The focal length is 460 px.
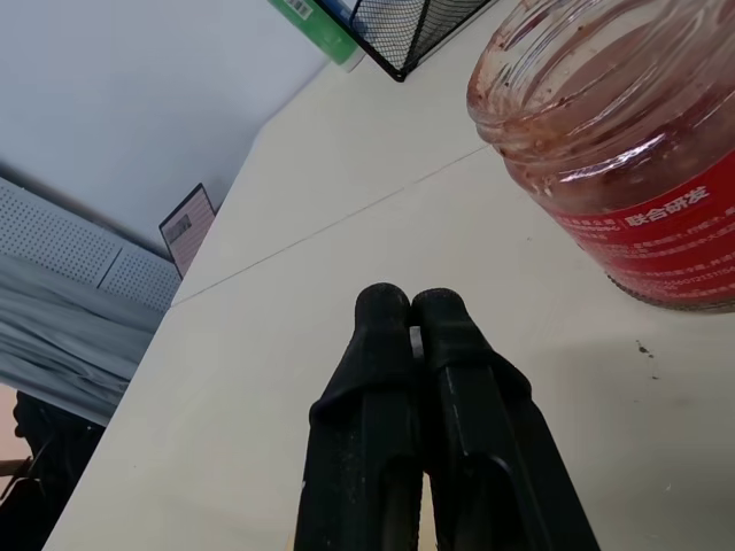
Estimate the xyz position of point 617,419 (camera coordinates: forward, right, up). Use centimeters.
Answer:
(12.9, 7.3, -4.2)

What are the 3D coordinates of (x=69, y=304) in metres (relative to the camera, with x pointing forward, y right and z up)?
(1.178, -0.782, -0.079)

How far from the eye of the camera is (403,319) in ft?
0.28

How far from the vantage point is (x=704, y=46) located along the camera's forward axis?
0.274 feet

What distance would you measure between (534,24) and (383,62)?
0.925 ft

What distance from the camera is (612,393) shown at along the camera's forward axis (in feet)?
0.44

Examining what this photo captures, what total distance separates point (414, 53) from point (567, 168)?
0.33m

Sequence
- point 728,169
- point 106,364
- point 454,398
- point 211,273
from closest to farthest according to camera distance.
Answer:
1. point 454,398
2. point 728,169
3. point 211,273
4. point 106,364

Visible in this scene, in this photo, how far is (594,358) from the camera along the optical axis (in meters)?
0.14

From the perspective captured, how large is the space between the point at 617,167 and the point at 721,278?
46mm

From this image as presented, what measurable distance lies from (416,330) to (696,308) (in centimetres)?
9.2

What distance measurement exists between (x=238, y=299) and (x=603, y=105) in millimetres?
383

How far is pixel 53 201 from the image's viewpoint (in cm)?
120.2

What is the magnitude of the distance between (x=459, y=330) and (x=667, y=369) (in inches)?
3.38

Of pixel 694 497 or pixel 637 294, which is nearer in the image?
pixel 694 497

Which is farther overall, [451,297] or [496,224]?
[496,224]

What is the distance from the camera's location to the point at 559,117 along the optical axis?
0.10m

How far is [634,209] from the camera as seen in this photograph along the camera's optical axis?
0.10 m

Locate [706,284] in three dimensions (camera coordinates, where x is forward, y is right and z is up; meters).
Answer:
(0.115, 0.089, -0.002)

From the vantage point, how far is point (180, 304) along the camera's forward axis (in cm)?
59.0

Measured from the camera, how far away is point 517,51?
0.380ft

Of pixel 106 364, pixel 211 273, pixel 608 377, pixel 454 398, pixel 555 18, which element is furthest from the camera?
pixel 106 364

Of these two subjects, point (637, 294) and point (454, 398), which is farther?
point (637, 294)
